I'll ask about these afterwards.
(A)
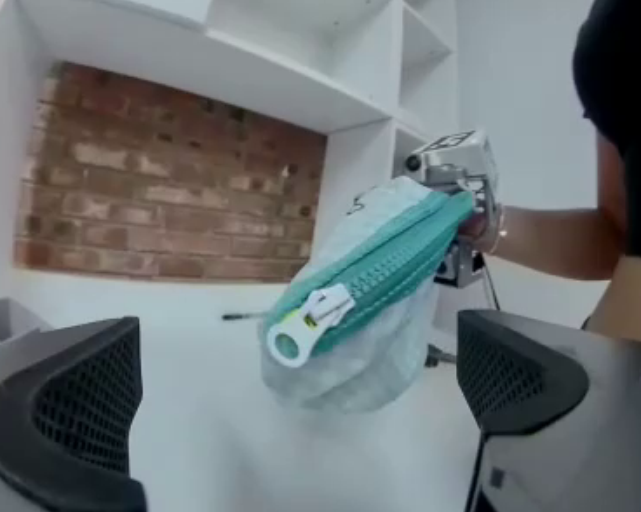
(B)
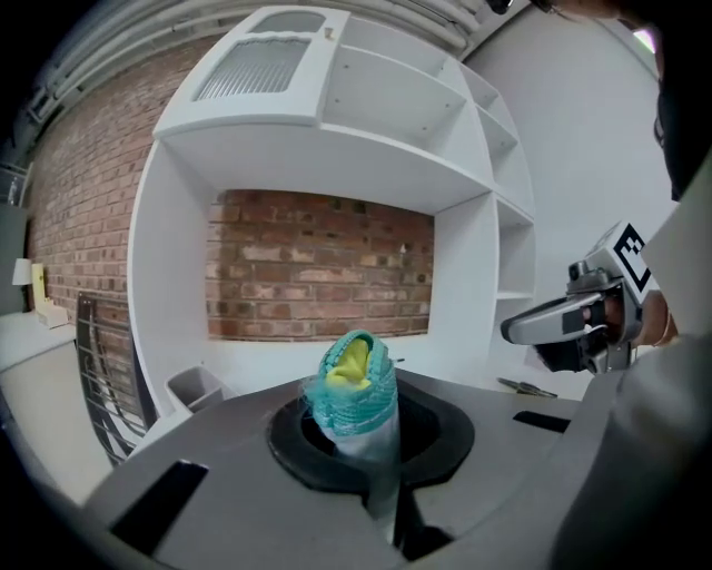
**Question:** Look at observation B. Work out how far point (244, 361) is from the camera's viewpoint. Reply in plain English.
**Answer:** Point (244, 361) is at a depth of 0.391 metres.

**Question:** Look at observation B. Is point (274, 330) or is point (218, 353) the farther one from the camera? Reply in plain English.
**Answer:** Between point (274, 330) and point (218, 353), the object deeper in the scene is point (274, 330).

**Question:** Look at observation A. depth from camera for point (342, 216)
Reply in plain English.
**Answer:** The camera sees point (342, 216) at a depth of 0.631 metres.

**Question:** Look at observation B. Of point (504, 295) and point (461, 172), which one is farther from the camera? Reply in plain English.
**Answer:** Out of point (461, 172) and point (504, 295), the one further from the camera is point (504, 295).

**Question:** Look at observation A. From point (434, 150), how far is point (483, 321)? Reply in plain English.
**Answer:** distance from point (434, 150) to point (483, 321) is roughly 0.203 metres

